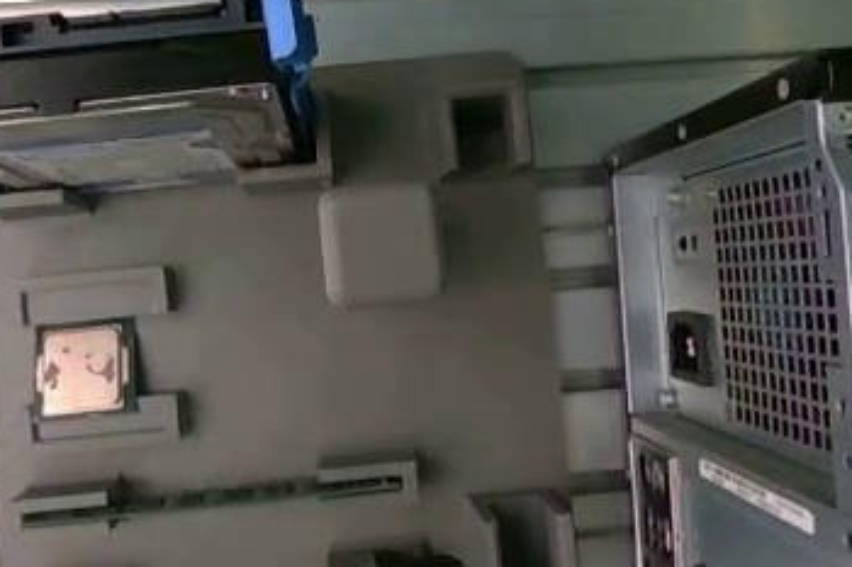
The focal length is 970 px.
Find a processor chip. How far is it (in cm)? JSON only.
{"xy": [81, 361], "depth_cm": 35.5}
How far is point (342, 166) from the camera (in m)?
0.37
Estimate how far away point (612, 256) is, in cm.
37.6
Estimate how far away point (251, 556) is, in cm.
36.2
